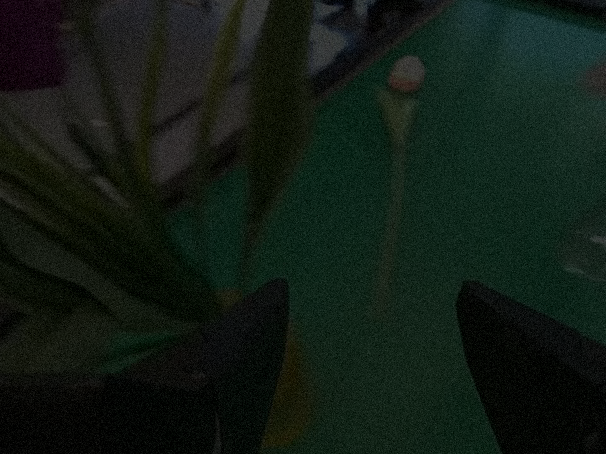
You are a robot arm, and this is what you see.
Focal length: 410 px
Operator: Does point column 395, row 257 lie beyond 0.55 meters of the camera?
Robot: nope
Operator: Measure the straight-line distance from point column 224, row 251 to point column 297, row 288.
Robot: approx 0.077 meters
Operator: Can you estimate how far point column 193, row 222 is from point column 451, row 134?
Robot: I'd say 0.288 meters.
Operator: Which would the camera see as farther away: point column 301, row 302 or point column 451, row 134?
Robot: The more distant is point column 451, row 134.
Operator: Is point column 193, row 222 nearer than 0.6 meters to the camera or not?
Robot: yep
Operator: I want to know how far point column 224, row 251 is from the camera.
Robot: The camera is 0.370 meters from point column 224, row 251.
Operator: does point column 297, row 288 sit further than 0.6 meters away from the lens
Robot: nope
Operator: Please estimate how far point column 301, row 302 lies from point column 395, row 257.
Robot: My estimate is 0.090 meters.
